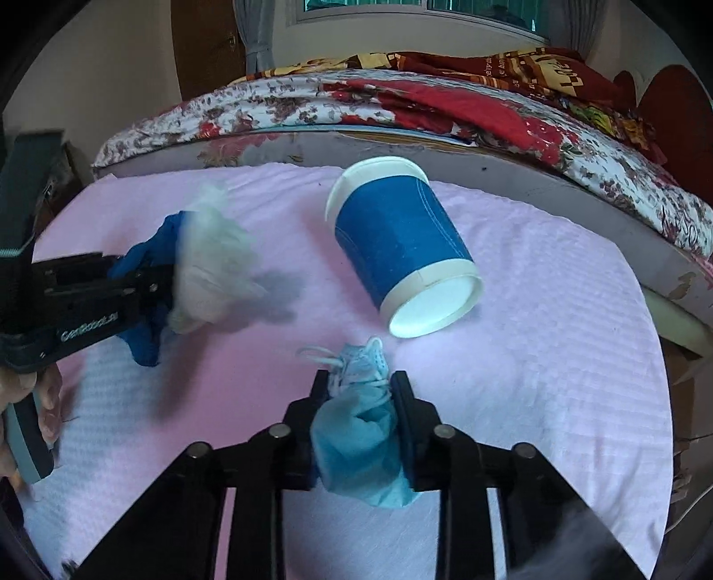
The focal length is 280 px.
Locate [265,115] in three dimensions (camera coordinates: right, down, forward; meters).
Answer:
(-0.134, -0.275, 0.306)

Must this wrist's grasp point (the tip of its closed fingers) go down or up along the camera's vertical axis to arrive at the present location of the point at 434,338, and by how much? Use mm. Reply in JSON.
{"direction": "up", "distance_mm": 20}

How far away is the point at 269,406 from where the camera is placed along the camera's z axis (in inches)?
4.90

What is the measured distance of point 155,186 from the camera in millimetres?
312

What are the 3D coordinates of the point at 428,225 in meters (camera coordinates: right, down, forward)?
(0.032, -0.037, 0.119)

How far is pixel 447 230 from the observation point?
120mm

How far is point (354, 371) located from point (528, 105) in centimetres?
57.3

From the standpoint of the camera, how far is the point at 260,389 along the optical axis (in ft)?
0.43

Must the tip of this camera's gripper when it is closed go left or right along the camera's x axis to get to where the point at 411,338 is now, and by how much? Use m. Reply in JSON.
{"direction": "right", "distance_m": 0.027}

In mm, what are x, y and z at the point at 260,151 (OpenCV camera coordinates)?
(-147, -231, 342)

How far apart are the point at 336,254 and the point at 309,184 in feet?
0.39

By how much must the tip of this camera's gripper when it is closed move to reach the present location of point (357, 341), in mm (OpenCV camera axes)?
(-2, -19, 17)

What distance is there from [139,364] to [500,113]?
0.44 meters

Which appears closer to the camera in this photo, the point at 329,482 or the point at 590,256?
the point at 329,482

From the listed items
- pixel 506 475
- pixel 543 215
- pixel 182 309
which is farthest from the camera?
pixel 543 215

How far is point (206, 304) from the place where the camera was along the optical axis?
0.436ft

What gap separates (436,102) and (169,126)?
19.09 inches

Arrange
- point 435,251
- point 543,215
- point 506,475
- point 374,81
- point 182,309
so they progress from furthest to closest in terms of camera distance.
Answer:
point 374,81 > point 543,215 > point 182,309 > point 435,251 > point 506,475

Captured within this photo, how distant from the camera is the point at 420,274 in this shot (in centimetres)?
10.9

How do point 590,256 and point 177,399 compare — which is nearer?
point 177,399

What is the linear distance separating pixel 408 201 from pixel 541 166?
0.820 feet

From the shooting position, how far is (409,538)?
8.3 cm

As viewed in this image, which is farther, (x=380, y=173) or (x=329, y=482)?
(x=380, y=173)

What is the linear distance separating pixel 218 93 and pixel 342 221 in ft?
1.40

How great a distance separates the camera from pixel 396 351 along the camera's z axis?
0.463 ft

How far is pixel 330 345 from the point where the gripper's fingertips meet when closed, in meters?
0.03

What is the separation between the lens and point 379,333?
14.8 cm
